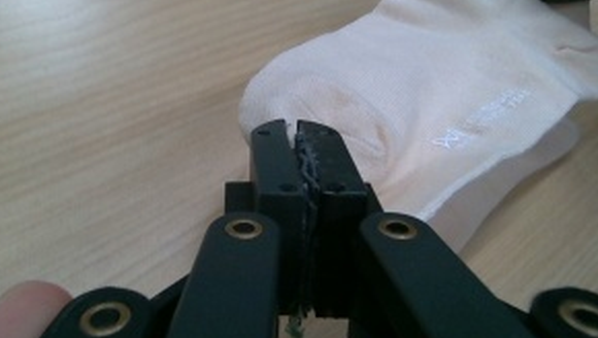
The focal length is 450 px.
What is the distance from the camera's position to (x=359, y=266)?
0.075 meters

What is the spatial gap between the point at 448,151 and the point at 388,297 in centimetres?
8.3

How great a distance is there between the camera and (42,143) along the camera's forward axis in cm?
15.0

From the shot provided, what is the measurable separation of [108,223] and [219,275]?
0.308 feet

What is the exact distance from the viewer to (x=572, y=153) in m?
0.238

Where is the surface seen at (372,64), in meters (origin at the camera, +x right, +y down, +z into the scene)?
(0.023, -0.034, 0.149)

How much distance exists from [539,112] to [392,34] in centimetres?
5.7

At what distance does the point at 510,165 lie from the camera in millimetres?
217

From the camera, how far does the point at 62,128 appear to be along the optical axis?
155mm

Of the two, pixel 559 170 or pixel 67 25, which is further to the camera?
pixel 559 170

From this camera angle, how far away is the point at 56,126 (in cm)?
15.5

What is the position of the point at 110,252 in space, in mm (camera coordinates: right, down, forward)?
(-60, 27, 137)

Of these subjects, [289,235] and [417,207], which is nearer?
[289,235]

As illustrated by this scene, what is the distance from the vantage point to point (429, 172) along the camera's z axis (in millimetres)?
131

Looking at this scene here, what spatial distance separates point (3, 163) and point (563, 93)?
20.0cm

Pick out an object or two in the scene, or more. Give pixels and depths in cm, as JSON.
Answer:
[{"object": "sock", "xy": [438, 73], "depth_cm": 16.4}]

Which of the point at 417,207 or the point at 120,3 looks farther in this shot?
the point at 120,3

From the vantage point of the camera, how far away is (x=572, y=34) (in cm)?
18.9
